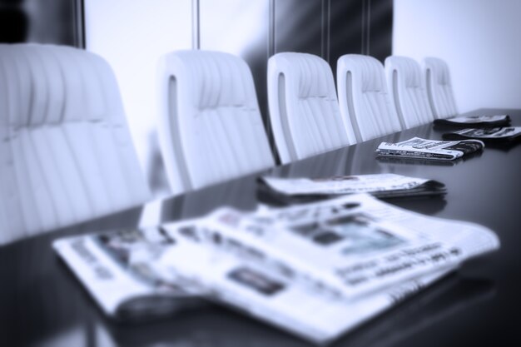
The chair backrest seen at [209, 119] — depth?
9.7 ft

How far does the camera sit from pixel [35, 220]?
7.8 ft

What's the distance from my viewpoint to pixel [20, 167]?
7.8 ft

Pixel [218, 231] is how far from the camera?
5.8 ft

